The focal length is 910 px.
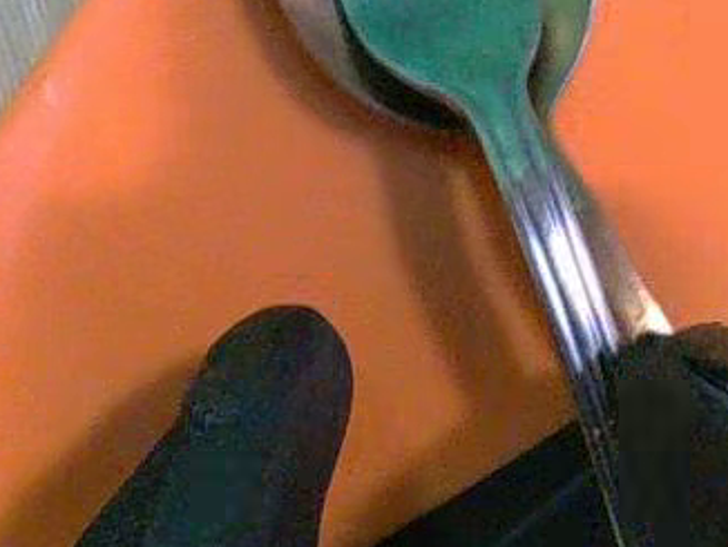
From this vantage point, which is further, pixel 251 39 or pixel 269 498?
pixel 251 39

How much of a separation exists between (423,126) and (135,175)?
0.126 feet

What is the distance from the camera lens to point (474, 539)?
0.112m

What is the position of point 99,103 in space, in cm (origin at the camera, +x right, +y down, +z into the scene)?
(-3.6, -2.3, 12.5)

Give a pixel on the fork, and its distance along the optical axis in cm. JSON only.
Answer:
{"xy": [461, 5], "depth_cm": 11.2}

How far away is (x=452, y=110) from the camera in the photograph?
113mm

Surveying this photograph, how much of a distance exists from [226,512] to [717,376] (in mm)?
51

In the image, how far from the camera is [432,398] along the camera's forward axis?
0.373 feet

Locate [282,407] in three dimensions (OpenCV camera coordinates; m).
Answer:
(-0.010, 0.016, 0.111)

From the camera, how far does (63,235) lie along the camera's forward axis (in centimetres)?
12.1

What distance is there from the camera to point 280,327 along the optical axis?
114mm

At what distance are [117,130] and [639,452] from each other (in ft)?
0.256

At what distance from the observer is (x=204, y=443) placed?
4.07 inches

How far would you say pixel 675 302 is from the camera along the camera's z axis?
114 millimetres

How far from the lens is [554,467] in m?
0.111

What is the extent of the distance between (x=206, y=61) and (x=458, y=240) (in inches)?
1.63
